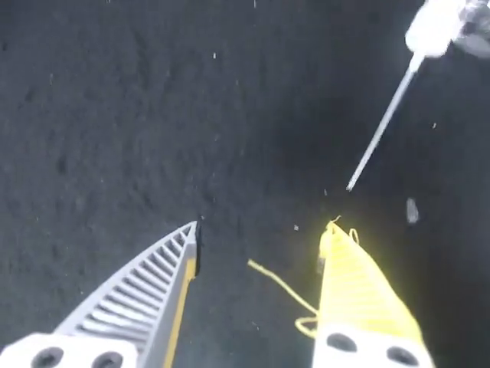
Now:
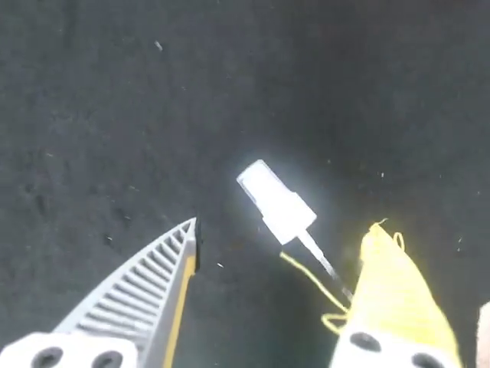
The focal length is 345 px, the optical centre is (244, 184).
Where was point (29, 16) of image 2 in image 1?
[111, 54]
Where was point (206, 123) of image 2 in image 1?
[263, 108]
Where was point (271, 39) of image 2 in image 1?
[307, 22]
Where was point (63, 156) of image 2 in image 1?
[156, 157]
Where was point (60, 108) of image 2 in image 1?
[147, 120]
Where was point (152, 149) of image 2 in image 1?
[223, 138]
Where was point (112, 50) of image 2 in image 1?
[178, 66]
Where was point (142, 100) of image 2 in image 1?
[208, 100]
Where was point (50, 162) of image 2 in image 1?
[148, 163]
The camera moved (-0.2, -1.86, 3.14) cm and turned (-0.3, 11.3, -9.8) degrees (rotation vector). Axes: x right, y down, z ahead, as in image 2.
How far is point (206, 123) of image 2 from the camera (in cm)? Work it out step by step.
Same point in image 1: (263, 108)
Lens distortion: small
Corrected for the turn = (263, 108) rotated by (0.3, -11.3, 9.8) degrees = (208, 104)
Shift in y = 104 - 123 = -19 px
Pixels from centre = 104 - 184 = -80 px
Depth = (focal length * move down - pixels from centre * move ahead) / shift = (345 * (-1.86) - (-80) * 3.14) / (-19) = (-641.7 - (-251.2)) / (-19) = -390.5 / (-19) = 20.6 cm
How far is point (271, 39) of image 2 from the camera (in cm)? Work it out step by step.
Same point in image 1: (307, 22)
Lens distortion: small
Corrected for the turn = (307, 22) rotated by (0.3, -11.3, 9.8) degrees = (265, 31)
Shift in y = 31 - 39 = -8 px, too small to triangulate
Estimated depth: about 21.5 cm
